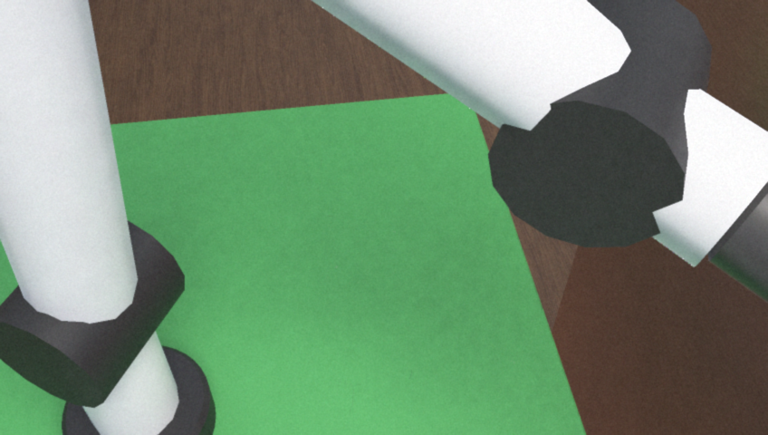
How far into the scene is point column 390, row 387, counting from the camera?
Roughly 61.0 centimeters.
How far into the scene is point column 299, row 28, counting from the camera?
Roughly 229.4 centimeters.
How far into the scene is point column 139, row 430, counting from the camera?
Roughly 53.0 centimeters.
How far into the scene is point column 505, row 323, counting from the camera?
Roughly 65.0 centimeters.
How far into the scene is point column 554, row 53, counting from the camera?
Roughly 28.7 centimeters.
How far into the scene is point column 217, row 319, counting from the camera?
Roughly 65.2 centimeters.
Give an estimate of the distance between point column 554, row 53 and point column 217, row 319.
Just about 44.2 centimeters.
